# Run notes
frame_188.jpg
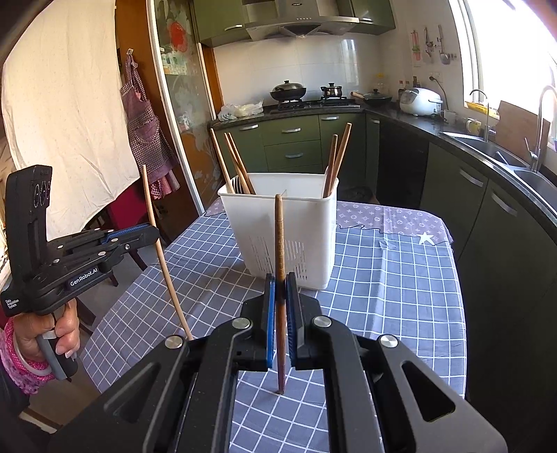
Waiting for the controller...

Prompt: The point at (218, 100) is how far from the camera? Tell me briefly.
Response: Estimated at 177.8 centimetres.

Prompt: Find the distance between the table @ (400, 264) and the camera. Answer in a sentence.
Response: That's 31.5 centimetres.

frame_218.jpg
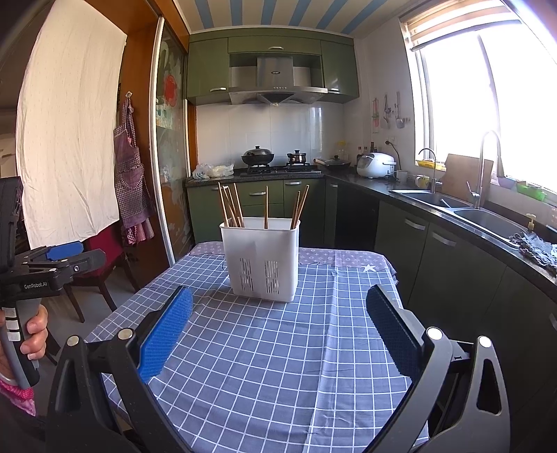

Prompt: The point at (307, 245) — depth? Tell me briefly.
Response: Estimated at 216.0 centimetres.

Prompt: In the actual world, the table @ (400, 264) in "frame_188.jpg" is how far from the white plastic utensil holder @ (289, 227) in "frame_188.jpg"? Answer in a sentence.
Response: It comes to 21.5 centimetres.

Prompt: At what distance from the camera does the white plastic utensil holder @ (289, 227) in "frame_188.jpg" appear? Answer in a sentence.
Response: The white plastic utensil holder @ (289, 227) in "frame_188.jpg" sits about 24.8 centimetres away.

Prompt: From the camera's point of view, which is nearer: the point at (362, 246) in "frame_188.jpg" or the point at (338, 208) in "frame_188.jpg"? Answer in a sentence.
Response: The point at (362, 246) in "frame_188.jpg" sits closer.

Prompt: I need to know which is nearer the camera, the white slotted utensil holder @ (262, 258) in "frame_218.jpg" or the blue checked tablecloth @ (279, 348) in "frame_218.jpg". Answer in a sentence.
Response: It looks like the blue checked tablecloth is nearer.

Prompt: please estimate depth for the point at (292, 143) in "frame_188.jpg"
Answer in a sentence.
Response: The depth is 166.7 centimetres.

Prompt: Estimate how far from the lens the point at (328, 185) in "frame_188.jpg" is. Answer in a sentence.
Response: The camera is 20.1 centimetres from the point at (328, 185) in "frame_188.jpg".

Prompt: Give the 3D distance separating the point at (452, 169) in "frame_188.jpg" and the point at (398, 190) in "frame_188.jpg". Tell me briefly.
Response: About 58.0 centimetres.

